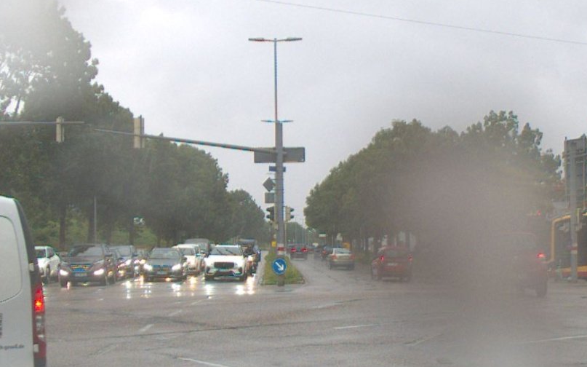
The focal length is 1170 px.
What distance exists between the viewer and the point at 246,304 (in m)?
22.6

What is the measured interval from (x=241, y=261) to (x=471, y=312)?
3541 centimetres

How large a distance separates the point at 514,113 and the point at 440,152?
933 cm

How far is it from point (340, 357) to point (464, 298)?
1060 centimetres

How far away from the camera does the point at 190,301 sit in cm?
2414

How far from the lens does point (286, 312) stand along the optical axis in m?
20.8

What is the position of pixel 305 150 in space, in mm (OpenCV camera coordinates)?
(479, -1292, 48544)

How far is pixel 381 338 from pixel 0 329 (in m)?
9.99

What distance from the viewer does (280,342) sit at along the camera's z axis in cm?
1619

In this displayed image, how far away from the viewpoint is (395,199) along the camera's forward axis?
73858 mm

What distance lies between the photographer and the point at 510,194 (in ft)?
243

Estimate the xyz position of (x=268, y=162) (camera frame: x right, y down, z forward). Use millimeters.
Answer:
(-1052, -842, 48472)

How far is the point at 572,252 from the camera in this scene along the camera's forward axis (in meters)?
51.0

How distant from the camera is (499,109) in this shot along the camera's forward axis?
253 feet

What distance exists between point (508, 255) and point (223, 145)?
21.9 metres

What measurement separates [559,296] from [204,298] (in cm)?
797

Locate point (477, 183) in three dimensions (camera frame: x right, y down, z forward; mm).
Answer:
(11073, -6, 70829)

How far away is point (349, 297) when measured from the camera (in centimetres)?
2482
